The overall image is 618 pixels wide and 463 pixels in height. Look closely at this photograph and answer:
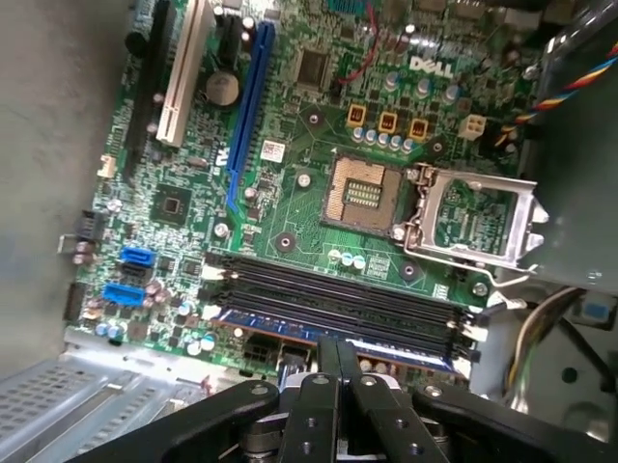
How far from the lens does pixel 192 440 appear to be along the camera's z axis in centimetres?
8.6

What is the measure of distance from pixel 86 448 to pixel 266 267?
118 mm

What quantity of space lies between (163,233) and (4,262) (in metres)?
0.08

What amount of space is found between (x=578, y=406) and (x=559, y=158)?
0.506ft

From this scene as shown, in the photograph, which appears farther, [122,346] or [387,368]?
[122,346]

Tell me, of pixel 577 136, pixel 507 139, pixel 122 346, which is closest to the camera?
pixel 577 136

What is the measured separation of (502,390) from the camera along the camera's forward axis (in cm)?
22.9

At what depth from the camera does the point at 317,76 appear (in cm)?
22.7

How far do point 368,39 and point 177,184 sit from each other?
0.14 meters

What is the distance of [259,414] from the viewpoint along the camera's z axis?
0.10 m

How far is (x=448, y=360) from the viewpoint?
21.5 centimetres

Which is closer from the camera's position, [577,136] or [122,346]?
[577,136]

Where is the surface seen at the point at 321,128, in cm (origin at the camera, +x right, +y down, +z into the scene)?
(0.7, -6.4, 22.7)

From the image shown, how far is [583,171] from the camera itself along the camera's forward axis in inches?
7.14

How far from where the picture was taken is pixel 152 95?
0.728 ft

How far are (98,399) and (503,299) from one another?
23.5cm

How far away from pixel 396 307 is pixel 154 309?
14.3 cm

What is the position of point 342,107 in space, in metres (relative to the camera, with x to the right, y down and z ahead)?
(0.019, -0.076, 0.227)

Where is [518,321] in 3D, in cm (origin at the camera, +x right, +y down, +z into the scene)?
(12.8, 5.3, 23.2)

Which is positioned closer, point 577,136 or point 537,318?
point 577,136

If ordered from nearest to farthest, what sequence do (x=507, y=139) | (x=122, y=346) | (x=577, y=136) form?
1. (x=577, y=136)
2. (x=507, y=139)
3. (x=122, y=346)

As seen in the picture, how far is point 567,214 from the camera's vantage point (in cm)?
18.7

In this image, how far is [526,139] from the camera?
23.1 cm
